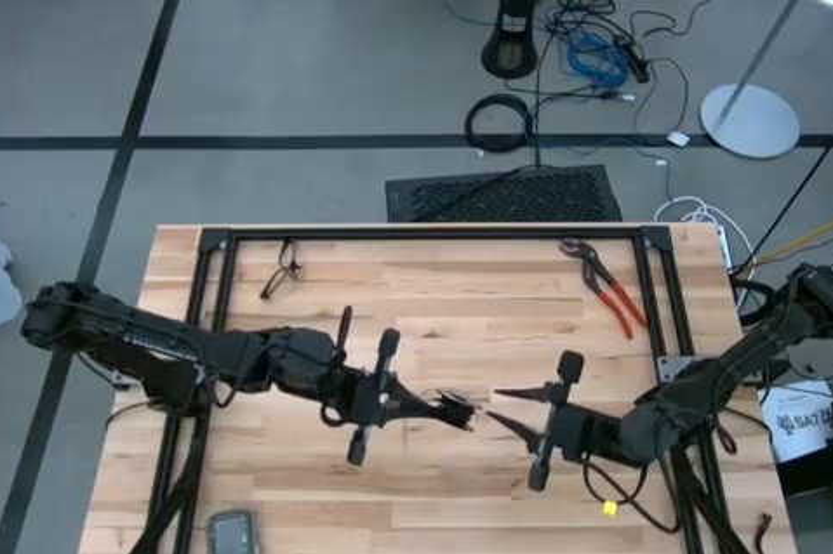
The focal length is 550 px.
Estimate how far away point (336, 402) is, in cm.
70.4
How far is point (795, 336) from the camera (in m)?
0.658
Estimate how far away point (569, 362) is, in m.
0.705
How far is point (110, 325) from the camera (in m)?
0.657
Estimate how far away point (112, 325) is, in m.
0.658
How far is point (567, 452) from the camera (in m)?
0.646
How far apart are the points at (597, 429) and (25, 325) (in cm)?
71.5
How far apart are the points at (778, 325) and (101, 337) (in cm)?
81.6
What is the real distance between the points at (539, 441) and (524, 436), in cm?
2.1
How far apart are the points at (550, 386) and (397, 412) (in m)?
0.201
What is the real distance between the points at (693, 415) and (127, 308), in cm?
70.8
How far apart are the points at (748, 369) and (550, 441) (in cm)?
25.7
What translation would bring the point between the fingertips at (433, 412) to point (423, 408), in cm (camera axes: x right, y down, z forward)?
-1.4, -0.6, -1.0
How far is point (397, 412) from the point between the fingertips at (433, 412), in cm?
5.1
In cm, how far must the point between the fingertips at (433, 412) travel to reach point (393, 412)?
5.7
